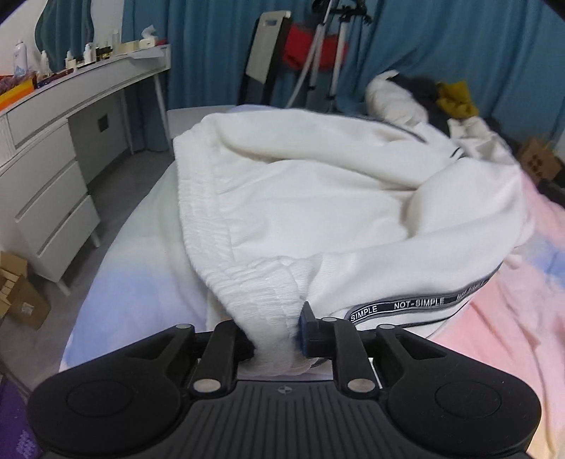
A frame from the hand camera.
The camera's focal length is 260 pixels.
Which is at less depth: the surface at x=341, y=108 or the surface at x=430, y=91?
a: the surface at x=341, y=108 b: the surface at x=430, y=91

b

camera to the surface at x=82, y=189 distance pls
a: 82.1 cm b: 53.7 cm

a

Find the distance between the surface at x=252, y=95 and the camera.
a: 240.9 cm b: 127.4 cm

b

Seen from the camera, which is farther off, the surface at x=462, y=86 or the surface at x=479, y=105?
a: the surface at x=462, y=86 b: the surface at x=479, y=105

b

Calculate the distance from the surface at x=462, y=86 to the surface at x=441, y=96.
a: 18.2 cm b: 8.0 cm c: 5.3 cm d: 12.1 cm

a

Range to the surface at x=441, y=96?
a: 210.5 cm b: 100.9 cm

b

